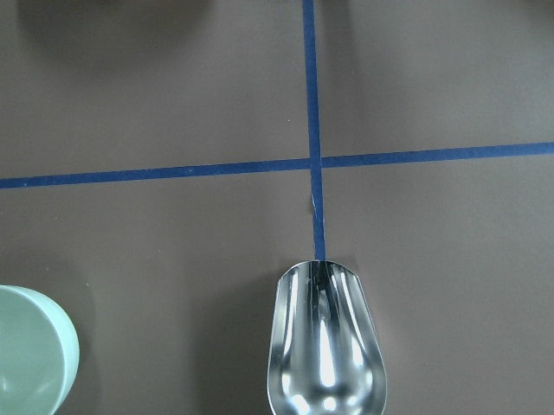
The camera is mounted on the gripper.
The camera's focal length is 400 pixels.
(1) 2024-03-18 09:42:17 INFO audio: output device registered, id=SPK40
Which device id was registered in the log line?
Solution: SPK40
(2) distance from camera to the bowl located at column 30, row 354? Tell me briefly.
Solution: Depth: 38.5 cm.
(3) what is distance of the point at column 237, row 242 to the camera
Answer in a sentence.
Solution: Its depth is about 37.8 cm.
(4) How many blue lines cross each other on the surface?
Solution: Two
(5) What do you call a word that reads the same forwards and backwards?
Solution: A palindrome
(6) Guess how far the point at column 451, row 197 is from the lens. Tell me briefly.
Solution: Around 36.0 cm.
(7) I'd like the distance from the camera to the point at column 370, row 320. Answer in a sentence.
Solution: Its depth is about 35.9 cm.
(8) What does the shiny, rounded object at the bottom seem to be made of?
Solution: Metal
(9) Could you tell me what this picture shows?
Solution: A shiny metal scoop and part of a pale green bowl are seen over a grey surface marked with two crossing blue lines.
